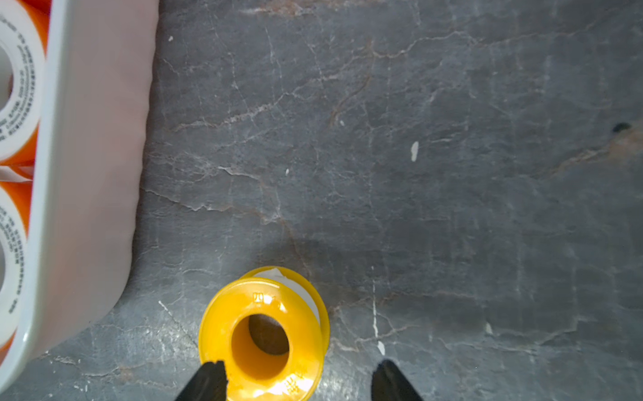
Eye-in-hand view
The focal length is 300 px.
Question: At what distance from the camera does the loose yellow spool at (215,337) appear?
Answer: 13.2 cm

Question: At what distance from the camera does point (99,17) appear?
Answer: 11.3 cm

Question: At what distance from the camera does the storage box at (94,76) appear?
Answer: 11.4 cm

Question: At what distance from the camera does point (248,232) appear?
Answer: 15.7 cm

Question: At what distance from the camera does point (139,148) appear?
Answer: 15.3 cm

